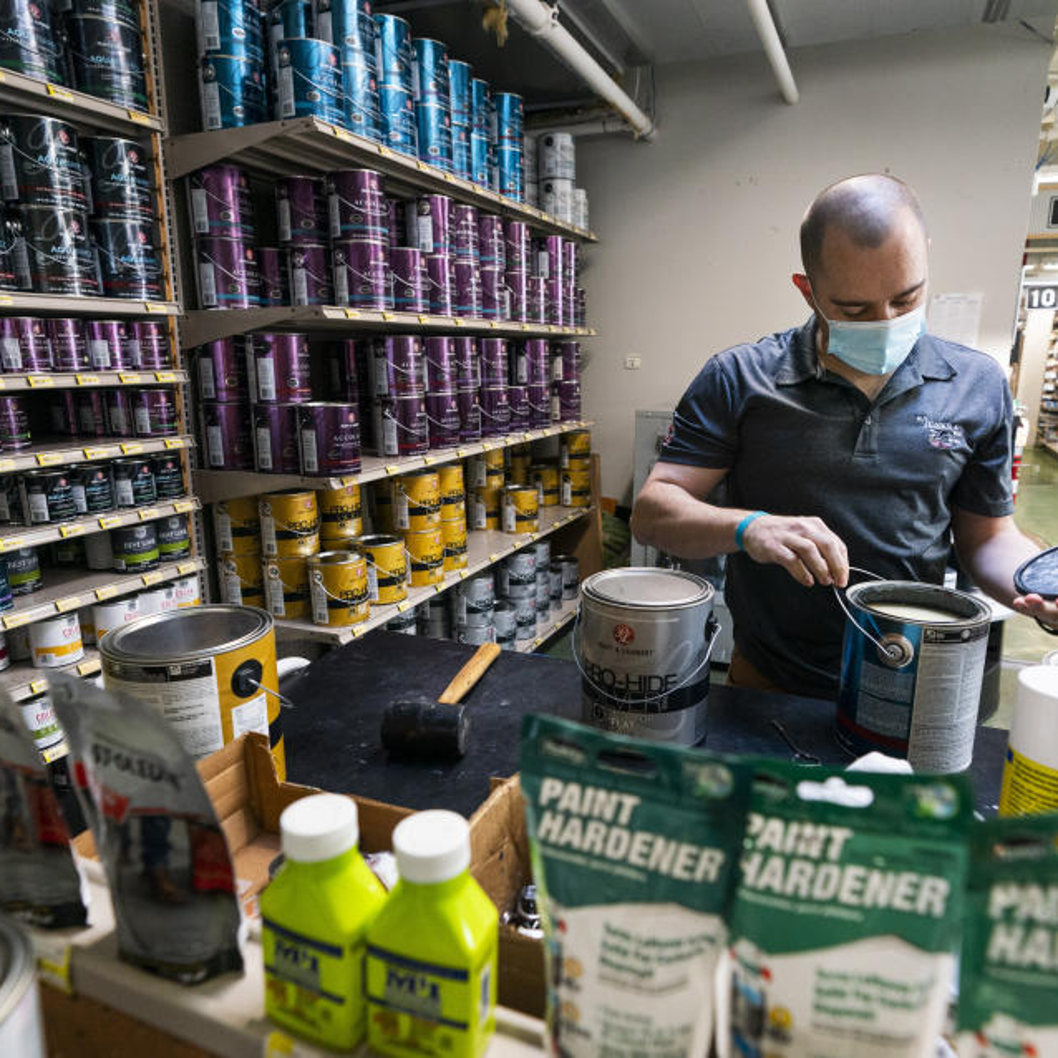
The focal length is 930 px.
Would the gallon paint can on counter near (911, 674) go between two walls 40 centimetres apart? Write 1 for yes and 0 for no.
1

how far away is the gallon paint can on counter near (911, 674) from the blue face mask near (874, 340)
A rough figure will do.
60 centimetres

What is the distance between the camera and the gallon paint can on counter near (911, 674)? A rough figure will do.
86 centimetres

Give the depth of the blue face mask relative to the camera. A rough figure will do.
129 centimetres

